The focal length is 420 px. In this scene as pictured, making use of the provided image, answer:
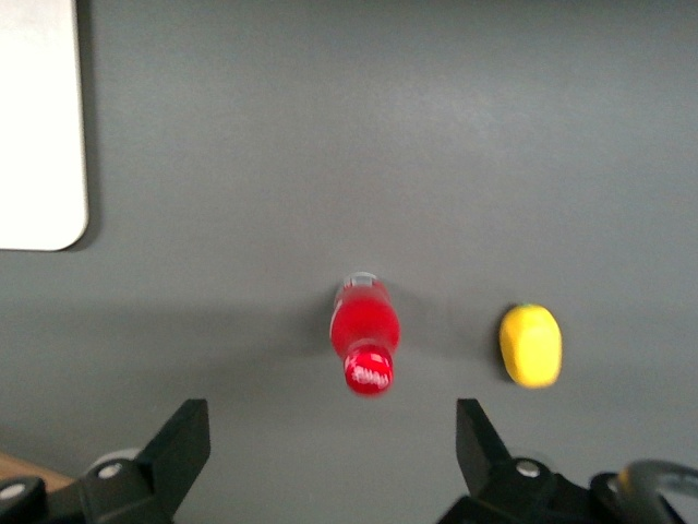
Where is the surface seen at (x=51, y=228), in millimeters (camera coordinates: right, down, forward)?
(-282, -32, 389)

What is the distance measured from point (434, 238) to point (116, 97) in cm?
31.8

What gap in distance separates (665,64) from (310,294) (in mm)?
393

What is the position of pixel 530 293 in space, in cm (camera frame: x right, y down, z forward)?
(17.3, 3.0, 41.1)

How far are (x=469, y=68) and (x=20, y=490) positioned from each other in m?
0.408

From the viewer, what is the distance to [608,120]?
1.280ft

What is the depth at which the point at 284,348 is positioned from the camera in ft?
1.352

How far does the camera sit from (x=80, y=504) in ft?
0.297

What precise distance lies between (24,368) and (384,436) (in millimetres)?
362

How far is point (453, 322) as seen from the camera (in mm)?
413

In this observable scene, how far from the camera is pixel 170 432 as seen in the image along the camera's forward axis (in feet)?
0.378

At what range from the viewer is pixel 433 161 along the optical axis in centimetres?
39.1

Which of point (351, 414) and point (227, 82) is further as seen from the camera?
point (351, 414)

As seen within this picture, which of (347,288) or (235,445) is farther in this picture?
(235,445)

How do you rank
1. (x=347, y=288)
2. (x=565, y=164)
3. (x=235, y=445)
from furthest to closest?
1. (x=235, y=445)
2. (x=565, y=164)
3. (x=347, y=288)

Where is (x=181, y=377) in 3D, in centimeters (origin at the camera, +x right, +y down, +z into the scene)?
(-17.0, 11.3, 41.3)

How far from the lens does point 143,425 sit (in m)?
0.419

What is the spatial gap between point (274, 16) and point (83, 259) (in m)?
0.285

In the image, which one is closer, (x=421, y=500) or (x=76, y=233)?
(x=76, y=233)

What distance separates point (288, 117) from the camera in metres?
0.382

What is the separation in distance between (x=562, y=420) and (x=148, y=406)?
421mm

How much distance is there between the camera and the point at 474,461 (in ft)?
0.367

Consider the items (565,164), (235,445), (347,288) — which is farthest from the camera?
(235,445)
